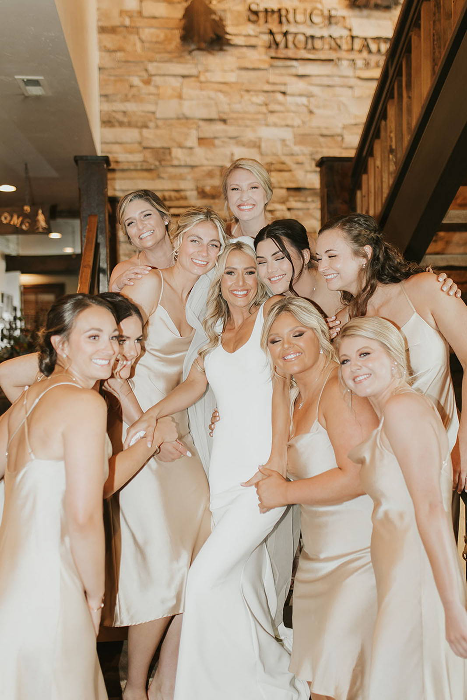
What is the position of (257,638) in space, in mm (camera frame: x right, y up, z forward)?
(90, -1099, 2496)

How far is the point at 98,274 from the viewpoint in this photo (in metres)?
4.83

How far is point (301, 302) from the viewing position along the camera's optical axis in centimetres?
249

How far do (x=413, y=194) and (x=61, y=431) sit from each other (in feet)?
8.89

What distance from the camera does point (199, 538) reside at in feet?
9.11

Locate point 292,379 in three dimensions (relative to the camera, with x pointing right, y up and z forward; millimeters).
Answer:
(238, -118, 2652)

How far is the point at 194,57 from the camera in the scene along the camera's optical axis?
6.08 meters

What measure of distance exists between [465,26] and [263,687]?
310 centimetres

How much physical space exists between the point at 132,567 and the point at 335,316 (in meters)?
1.37

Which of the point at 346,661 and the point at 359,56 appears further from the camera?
the point at 359,56

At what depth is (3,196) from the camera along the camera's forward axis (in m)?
7.14

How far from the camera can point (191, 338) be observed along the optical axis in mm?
2986

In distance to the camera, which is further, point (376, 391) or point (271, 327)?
point (271, 327)

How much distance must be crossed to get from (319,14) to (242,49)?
2.65 feet

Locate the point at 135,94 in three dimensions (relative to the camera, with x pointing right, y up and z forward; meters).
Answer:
(-0.90, 2.35, 6.03)

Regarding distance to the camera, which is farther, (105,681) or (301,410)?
(105,681)

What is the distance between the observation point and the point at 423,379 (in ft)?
8.60

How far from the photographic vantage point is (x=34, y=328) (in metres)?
8.37

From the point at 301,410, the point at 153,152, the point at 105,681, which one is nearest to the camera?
the point at 301,410

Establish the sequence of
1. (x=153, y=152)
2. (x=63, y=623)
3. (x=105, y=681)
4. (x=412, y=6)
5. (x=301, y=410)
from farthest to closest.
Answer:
(x=153, y=152), (x=412, y=6), (x=105, y=681), (x=301, y=410), (x=63, y=623)

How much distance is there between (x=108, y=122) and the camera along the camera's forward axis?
236 inches

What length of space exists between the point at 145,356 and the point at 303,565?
1.13 m

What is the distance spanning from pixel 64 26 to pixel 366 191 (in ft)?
7.38
